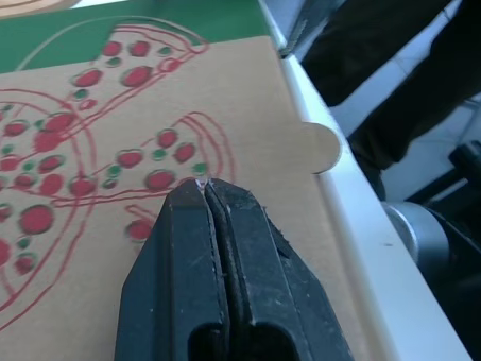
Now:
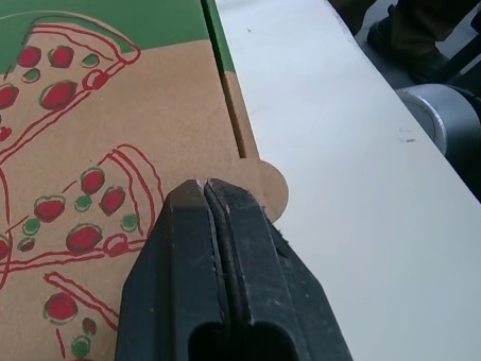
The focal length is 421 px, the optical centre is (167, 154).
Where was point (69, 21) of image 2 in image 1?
[146, 23]
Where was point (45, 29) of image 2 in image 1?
[125, 29]
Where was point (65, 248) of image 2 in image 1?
[143, 187]
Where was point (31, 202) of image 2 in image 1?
[114, 153]
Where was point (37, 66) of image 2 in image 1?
[119, 55]
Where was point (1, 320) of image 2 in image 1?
[88, 238]
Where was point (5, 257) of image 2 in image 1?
[92, 193]
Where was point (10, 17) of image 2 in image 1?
[95, 20]
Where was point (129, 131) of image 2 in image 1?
[198, 102]
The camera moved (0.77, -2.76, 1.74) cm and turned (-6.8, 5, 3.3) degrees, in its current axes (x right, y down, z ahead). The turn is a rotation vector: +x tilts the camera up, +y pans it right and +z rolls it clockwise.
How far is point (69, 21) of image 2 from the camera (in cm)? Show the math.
Match in image 1: (146, 23)
Lens distortion: small
With the camera's turn undone = (146, 23) rotated by (6.8, -5, -3.3) degrees = (98, -33)
Shift in y = -33 − 21 = -54 px
Pixels from centre = -33 − 154 = -187 px
Depth = (focal length × move down − pixels from centre × move ahead) / shift = (421 × (-2.76) − (-187) × 1.74) / (-54) = (-1161.96 − (-325.38)) / (-54) = -836.58 / (-54) = 15.5 cm
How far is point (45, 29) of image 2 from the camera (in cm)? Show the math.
Match in image 1: (125, 29)
Lens distortion: small
With the camera's turn undone = (125, 29) rotated by (6.8, -5, -3.3) degrees = (76, -26)
Shift in y = -26 − 29 = -55 px
Pixels from centre = -26 − 154 = -180 px
Depth = (focal length × move down − pixels from centre × move ahead) / shift = (421 × (-2.76) − (-180) × 1.74) / (-55) = (-1161.96 − (-313.2)) / (-55) = -848.76 / (-55) = 15.4 cm
